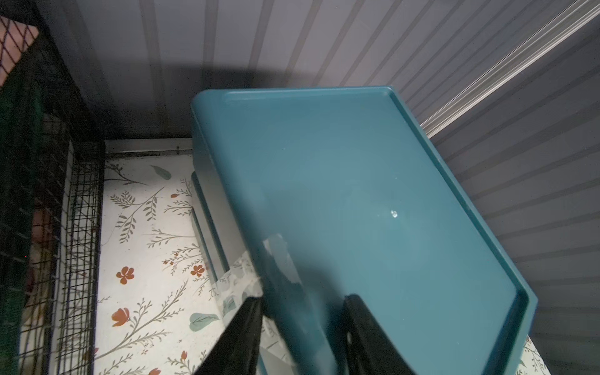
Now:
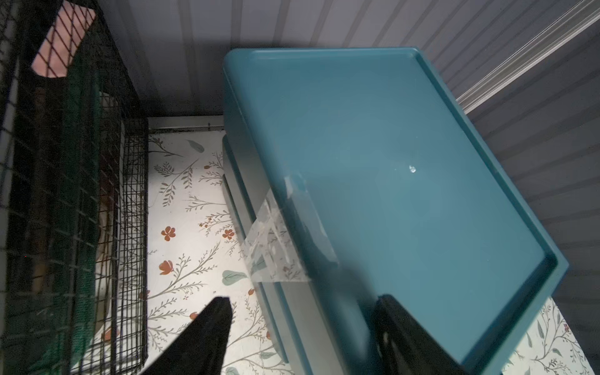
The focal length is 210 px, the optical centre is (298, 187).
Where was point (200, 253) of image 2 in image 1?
[164, 296]
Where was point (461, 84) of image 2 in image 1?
[426, 111]
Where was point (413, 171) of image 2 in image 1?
[394, 216]
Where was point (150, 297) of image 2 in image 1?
[98, 357]
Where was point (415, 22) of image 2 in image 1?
[385, 56]
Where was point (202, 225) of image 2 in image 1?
[166, 262]
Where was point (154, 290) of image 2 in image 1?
[104, 347]
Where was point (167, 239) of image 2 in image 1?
[123, 282]
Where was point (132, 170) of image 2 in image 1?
[81, 202]
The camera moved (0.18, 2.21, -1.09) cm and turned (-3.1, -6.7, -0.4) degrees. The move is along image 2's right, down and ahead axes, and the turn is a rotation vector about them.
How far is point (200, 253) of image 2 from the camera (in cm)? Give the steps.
In image 1: (164, 296)
Lens distortion: small, but non-square pixels can throw off triangulation
Depth by eye ≈ 27.7 cm
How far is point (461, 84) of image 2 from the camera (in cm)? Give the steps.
In image 1: (426, 111)
Lens distortion: small, but non-square pixels can throw off triangulation
Depth by eye ≈ 52.3 cm
